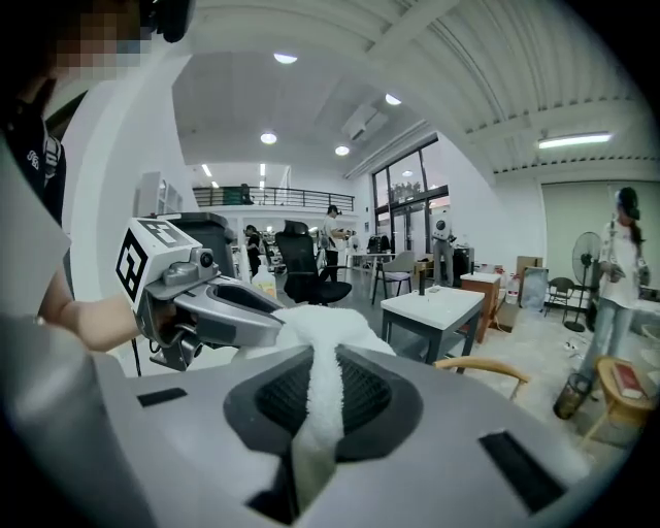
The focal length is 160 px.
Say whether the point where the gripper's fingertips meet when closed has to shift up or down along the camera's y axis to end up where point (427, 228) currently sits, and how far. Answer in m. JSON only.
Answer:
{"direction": "up", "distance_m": 1.343}

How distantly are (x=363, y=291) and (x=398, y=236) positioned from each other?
12.002ft

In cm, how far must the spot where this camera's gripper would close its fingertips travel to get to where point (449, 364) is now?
64.6

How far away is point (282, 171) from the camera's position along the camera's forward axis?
5500 millimetres

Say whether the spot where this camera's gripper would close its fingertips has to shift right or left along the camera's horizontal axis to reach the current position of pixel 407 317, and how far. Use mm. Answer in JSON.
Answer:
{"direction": "right", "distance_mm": 410}

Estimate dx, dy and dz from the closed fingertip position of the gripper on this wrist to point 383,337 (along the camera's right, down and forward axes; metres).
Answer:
(0.353, 0.389, 0.810)

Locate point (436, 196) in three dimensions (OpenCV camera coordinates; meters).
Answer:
(3.310, -2.213, 3.974)

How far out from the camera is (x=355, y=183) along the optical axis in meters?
6.869

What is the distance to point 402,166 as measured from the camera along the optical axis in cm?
488.6

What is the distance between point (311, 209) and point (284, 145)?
8.772 feet

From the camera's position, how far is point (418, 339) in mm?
1015

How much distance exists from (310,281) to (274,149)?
5748 mm

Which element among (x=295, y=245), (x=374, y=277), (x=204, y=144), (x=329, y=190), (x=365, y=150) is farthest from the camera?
(x=329, y=190)

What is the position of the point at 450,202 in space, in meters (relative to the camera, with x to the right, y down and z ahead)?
(3.310, -1.799, 3.437)

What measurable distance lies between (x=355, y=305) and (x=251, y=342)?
219.8 centimetres

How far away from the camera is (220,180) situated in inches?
182.58

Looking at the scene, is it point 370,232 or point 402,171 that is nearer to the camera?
point 402,171

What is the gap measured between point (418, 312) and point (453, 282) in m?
3.184

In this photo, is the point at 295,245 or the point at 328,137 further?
the point at 328,137

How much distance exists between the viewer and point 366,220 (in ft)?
21.584

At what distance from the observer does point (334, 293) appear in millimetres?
1359

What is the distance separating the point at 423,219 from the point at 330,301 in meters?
4.864

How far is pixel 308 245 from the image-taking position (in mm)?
1722

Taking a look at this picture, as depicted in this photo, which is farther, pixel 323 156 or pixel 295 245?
pixel 323 156

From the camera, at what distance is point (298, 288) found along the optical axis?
1.306m

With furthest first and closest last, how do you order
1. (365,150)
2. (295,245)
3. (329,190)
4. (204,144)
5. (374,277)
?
(329,190), (365,150), (204,144), (374,277), (295,245)

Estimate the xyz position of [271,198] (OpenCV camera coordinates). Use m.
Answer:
(-2.239, -2.744, 5.605)
